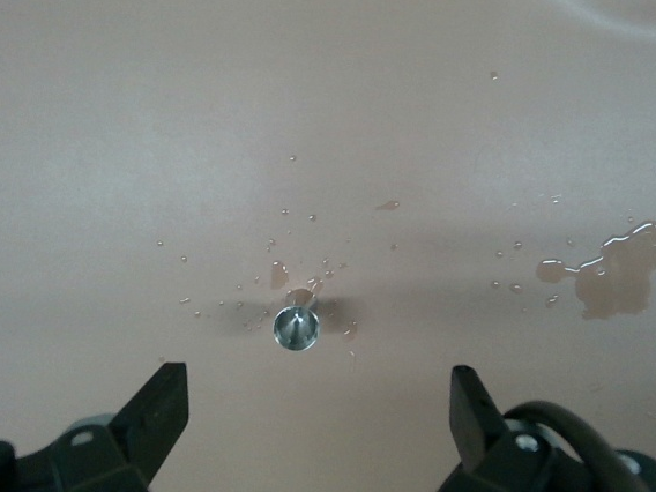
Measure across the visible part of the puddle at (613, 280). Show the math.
Actual size ≈ 9.7 cm
Edges: (601, 248), (626, 312)
Size in the image = sqrt((626 - 601)^2 + (312 - 248)^2) = 69 px
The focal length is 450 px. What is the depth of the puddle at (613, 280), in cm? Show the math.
Depth = focal length * actual size / size in the image = 450 * 9.7 / 69 = 63.3 cm
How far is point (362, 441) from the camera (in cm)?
59.2
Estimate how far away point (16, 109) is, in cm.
54.8
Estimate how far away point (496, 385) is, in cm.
60.1
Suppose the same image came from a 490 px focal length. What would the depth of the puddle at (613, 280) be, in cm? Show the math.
Depth = focal length * actual size / size in the image = 490 * 9.7 / 69 = 68.9 cm
